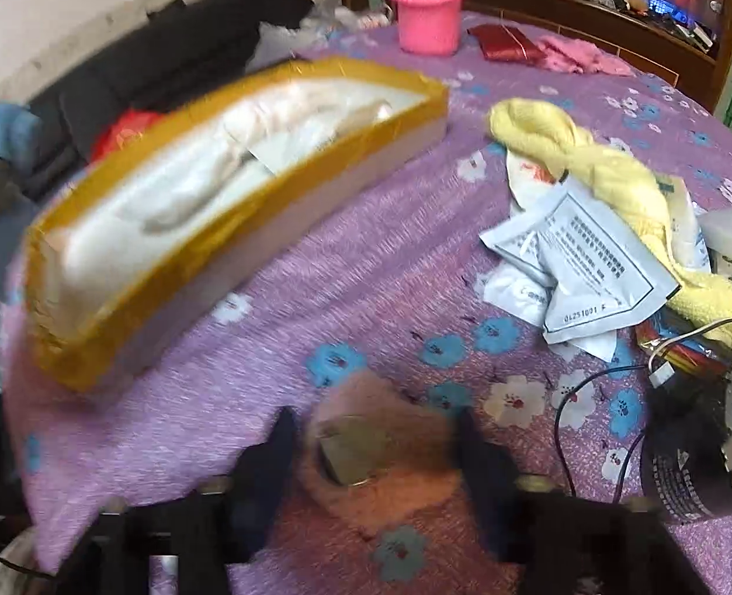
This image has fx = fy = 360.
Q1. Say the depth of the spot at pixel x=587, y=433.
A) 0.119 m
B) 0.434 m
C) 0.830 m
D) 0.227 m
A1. A

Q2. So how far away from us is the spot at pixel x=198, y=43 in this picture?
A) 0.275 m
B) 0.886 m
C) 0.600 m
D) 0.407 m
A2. B

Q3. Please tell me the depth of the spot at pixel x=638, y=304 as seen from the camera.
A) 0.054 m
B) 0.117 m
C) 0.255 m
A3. B

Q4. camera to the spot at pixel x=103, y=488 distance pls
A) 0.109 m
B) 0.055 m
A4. A

